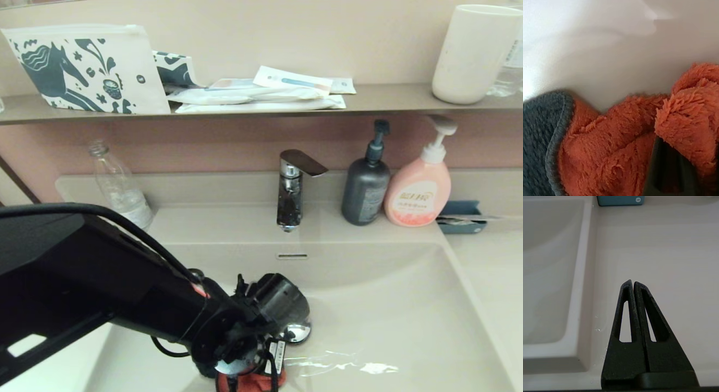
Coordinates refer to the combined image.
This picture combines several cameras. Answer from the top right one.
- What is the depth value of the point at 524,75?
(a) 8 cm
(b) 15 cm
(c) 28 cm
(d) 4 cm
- b
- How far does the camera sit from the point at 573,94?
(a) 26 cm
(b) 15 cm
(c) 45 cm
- b
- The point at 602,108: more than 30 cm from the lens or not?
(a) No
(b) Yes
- a
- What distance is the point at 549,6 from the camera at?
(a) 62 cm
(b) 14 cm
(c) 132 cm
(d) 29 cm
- b
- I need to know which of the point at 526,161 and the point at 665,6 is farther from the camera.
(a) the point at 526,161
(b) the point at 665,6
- a
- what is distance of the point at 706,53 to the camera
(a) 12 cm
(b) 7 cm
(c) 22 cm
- a
